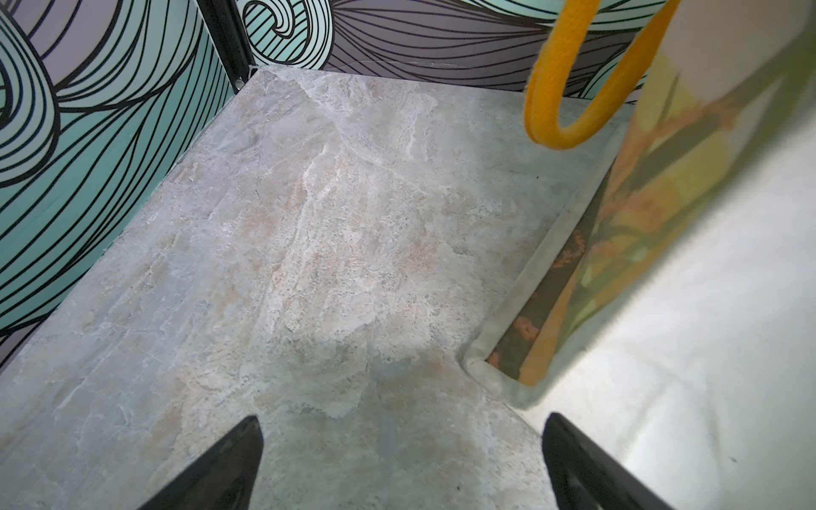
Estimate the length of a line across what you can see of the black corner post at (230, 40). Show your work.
Real size ≈ 4.0 cm
Endpoints: (215, 47), (245, 35)
Size in the image = √((245 - 215)² + (47 - 35)²) = 32 px
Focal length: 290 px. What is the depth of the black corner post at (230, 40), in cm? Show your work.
Depth = focal length × real size / size in the image = 290 × 4.0 / 32 = 36.2 cm
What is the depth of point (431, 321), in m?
0.181
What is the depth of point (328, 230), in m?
0.220
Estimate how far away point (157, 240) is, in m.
0.211
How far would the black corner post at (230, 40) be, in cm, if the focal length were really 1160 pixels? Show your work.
Depth = focal length × real size / size in the image = 1160 × 4.0 / 32 = 145.0 cm
